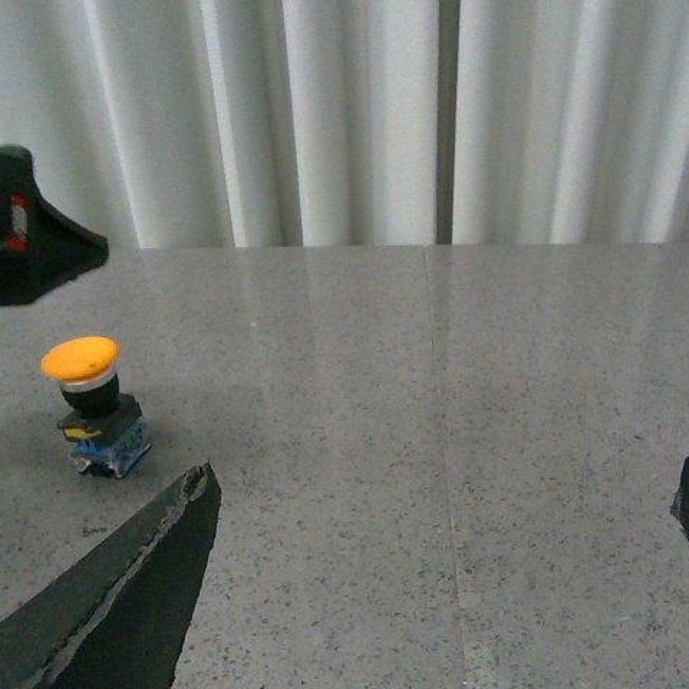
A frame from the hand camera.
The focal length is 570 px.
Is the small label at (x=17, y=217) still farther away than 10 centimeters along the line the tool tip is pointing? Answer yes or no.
yes

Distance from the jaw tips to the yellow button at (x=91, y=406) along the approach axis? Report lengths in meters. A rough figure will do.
0.18 meters

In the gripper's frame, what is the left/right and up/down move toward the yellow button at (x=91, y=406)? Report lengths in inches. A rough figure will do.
left: 7 inches, then down: 4 inches

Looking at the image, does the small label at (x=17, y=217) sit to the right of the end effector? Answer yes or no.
no

